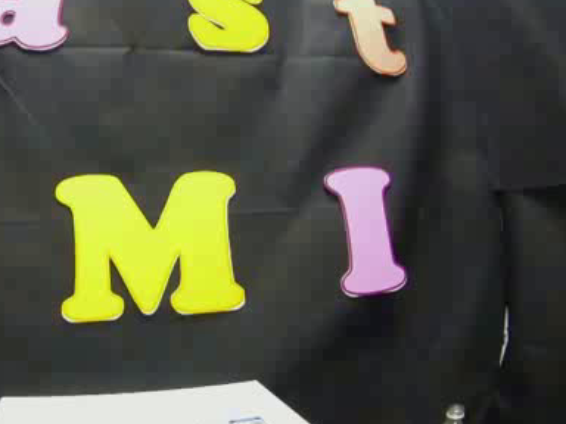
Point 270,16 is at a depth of 106.8 cm.
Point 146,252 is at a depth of 82.6 cm.
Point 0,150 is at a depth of 72.9 cm.
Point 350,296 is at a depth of 98.8 cm.
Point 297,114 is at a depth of 102.5 cm.
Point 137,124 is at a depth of 86.2 cm.
